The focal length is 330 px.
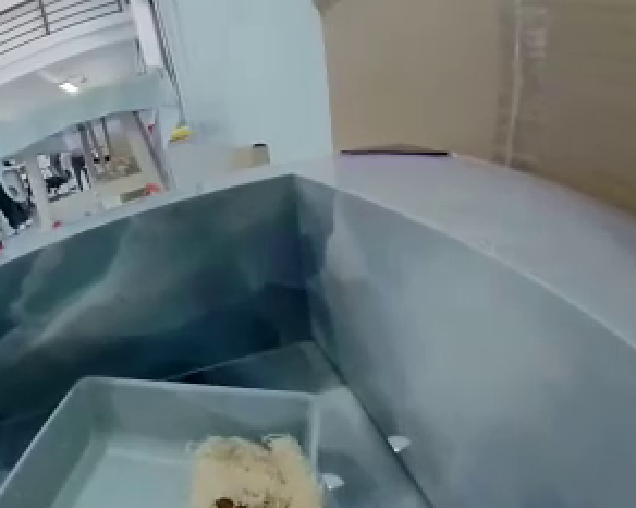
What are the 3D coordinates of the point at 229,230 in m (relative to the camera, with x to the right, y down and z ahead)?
(-0.056, -0.017, 0.211)

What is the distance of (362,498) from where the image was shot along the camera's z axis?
14.1cm

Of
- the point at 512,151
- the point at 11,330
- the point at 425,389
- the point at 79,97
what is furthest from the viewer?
the point at 79,97

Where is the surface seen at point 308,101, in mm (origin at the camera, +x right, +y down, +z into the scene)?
(-10, -239, 528)

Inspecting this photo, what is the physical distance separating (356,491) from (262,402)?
0.07 m

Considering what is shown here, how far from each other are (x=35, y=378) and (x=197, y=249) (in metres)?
0.16

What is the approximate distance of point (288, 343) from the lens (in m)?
0.26

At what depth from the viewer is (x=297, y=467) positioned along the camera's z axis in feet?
0.28

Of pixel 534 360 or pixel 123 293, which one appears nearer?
pixel 534 360

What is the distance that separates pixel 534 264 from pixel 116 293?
0.21 m

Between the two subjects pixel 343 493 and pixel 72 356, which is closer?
pixel 343 493

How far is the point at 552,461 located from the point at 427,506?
0.10 m

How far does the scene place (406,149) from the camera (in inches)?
10.61

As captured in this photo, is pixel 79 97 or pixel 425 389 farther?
pixel 79 97

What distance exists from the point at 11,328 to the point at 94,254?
0.269 feet

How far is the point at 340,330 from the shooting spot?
0.21 meters

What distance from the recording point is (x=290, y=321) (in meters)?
0.26

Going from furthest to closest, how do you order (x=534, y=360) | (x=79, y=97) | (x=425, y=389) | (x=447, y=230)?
1. (x=79, y=97)
2. (x=425, y=389)
3. (x=447, y=230)
4. (x=534, y=360)

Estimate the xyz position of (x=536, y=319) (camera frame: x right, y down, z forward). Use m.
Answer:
(0.056, 0.013, 0.078)

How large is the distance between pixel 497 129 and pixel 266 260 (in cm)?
18.4

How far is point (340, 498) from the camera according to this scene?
14.1 centimetres

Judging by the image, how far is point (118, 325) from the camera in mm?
195

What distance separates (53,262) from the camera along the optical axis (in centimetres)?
16.6
